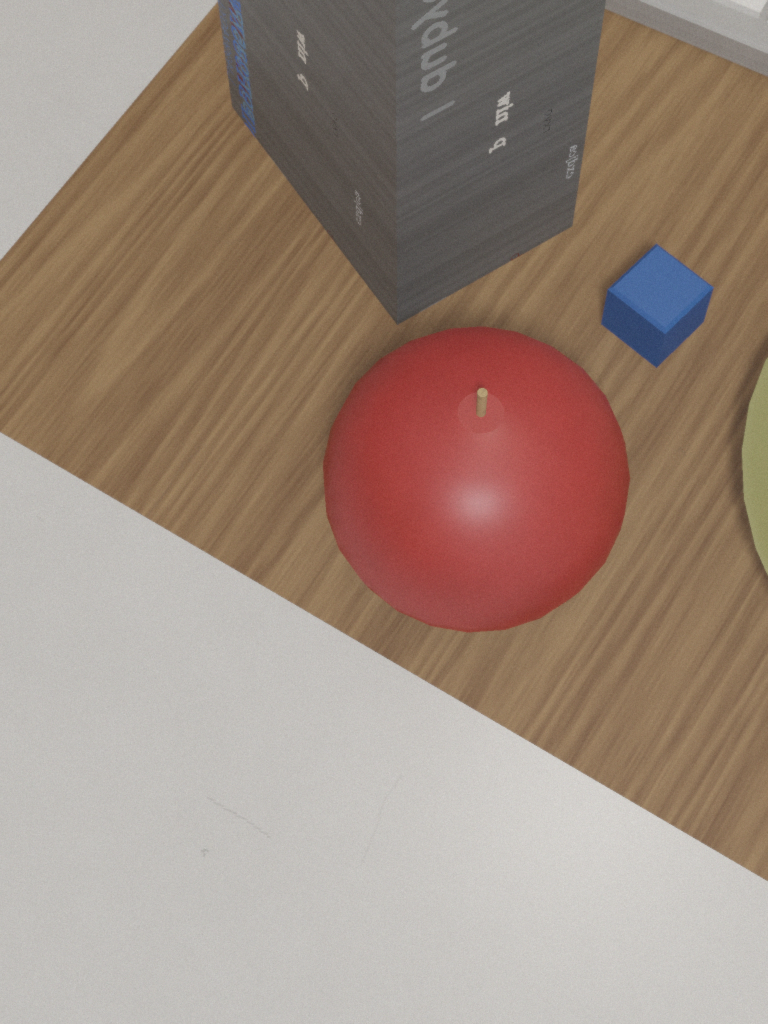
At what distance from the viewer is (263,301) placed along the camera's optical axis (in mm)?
551

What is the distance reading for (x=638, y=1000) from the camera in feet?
1.519

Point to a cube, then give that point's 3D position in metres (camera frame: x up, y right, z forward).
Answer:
(656, 305), at (0.059, 0.078, 0.524)

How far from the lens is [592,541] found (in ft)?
1.509

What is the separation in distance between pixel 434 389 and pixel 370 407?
0.018 m

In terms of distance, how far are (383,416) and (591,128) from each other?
168 mm

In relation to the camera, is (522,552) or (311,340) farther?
(311,340)

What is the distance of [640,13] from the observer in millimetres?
588

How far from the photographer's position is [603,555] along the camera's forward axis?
47.0 centimetres

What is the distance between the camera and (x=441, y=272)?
1.756ft

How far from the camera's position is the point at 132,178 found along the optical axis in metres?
0.570

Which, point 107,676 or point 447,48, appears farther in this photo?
point 107,676

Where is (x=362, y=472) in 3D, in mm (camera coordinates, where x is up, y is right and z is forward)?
(10, -5, 457)

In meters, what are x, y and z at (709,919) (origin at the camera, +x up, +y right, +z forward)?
(-0.105, 0.084, 0.471)

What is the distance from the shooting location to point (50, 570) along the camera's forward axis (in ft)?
1.688

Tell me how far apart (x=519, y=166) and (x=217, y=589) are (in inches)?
5.72

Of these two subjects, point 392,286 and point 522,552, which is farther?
point 392,286

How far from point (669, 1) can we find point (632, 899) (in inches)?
11.18
